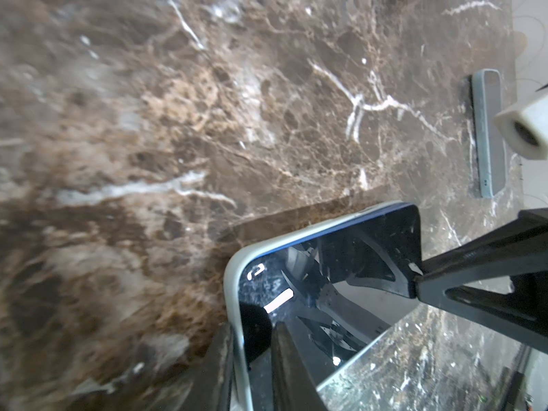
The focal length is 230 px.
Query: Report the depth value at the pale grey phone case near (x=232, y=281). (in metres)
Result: 0.088 metres
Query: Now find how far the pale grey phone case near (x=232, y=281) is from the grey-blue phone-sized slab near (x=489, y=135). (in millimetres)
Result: 377 millimetres
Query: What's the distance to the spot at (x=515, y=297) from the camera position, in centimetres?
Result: 16.6 centimetres
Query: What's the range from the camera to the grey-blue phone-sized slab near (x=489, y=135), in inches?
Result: 12.3 inches
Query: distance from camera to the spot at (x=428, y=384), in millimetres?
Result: 222 millimetres
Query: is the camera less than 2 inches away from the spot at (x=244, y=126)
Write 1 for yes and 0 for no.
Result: 0
